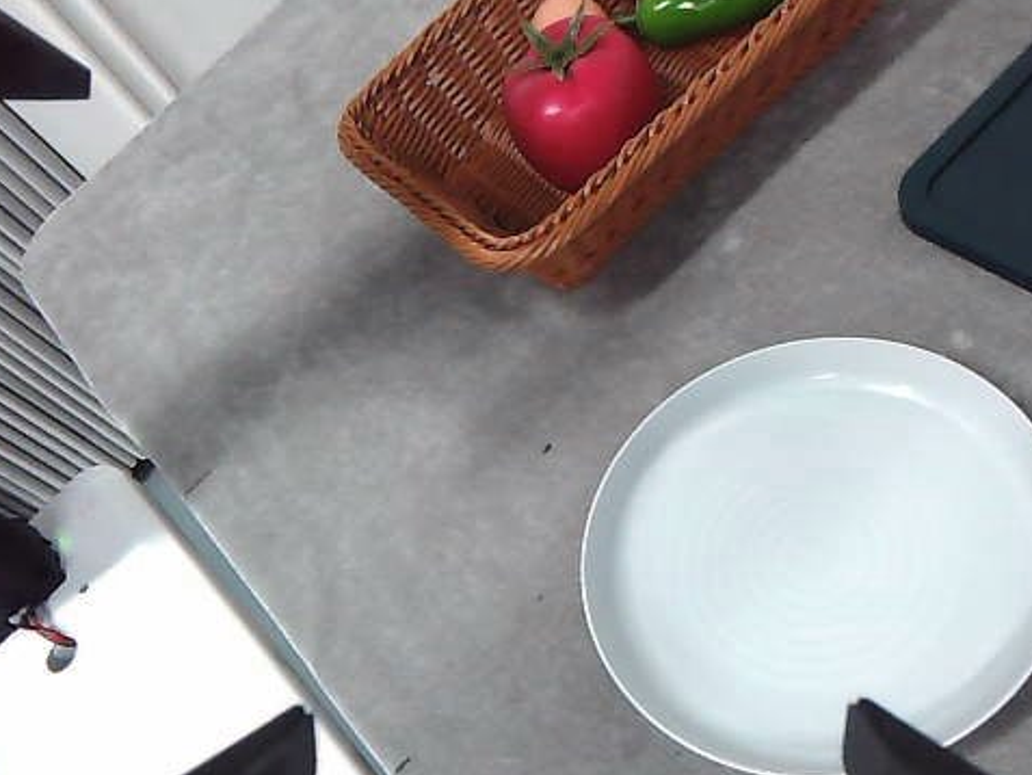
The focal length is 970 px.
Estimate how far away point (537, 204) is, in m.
0.535
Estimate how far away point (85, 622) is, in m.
0.519
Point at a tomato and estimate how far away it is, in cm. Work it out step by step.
Pixel: (589, 89)
Opposite edges: (518, 141), (623, 35)
Apparent size = √((623 − 518)² + (141 − 35)²) = 149 px
Actual size ≈ 7.0 cm
Distance from the camera = focal length × actual size / apparent size = 970 × 7.0 / 149 = 45.6 cm
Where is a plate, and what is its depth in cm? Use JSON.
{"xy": [834, 524], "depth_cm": 39.1}
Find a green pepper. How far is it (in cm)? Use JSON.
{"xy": [676, 20], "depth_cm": 52.0}
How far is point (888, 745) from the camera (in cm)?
10.7
